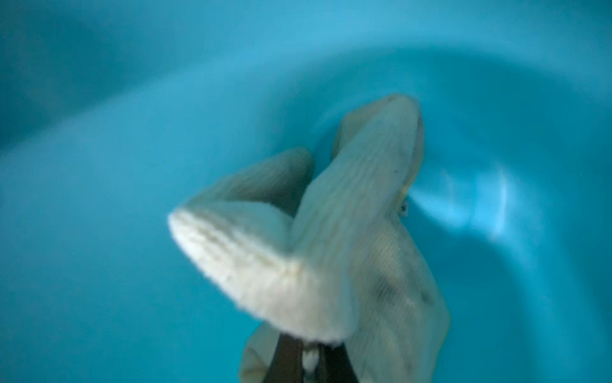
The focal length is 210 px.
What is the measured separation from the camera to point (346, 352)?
6.6 cm

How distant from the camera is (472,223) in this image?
150 millimetres

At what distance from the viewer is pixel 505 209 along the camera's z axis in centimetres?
13.8

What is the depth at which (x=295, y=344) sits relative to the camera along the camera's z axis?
6.5cm

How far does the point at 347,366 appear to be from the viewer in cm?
6.3

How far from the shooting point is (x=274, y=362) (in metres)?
0.062

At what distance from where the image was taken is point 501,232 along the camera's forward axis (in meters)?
0.143

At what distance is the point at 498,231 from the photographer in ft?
0.474

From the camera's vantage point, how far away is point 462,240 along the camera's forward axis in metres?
0.155
